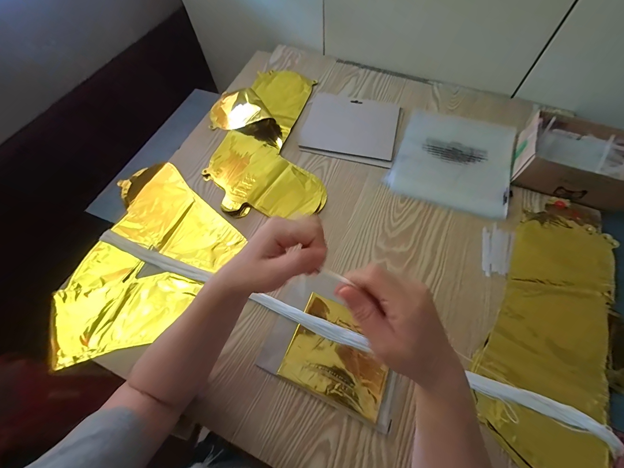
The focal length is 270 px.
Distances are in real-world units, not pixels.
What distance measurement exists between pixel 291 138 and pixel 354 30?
32.1cm

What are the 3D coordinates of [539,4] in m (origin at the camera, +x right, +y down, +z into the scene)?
(0.441, -0.445, 0.525)

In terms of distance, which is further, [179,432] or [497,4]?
[179,432]

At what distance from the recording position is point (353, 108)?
2.024 ft

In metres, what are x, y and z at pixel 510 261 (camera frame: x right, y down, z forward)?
(0.323, 0.044, 0.440)

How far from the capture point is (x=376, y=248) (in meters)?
0.46

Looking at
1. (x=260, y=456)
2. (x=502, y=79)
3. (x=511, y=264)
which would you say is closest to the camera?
(x=260, y=456)

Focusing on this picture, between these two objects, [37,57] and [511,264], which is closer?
[511,264]

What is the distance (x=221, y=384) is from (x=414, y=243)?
0.37m

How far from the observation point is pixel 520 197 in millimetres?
493

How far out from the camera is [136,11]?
2.896 ft

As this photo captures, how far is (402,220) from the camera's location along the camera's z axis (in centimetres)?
48.4

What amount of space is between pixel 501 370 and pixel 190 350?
1.311 feet

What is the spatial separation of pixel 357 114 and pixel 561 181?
401 millimetres

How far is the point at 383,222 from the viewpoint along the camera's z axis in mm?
485

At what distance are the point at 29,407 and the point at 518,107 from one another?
4.752 feet

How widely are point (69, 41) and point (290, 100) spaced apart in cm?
67.8

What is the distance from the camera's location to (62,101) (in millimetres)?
742

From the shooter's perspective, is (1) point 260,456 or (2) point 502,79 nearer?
(1) point 260,456

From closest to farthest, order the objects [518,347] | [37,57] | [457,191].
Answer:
1. [518,347]
2. [457,191]
3. [37,57]

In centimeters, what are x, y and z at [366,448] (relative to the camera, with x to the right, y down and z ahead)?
(6.8, 26.9, 33.9)

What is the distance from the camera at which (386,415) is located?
1.146 ft

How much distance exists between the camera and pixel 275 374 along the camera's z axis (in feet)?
1.24
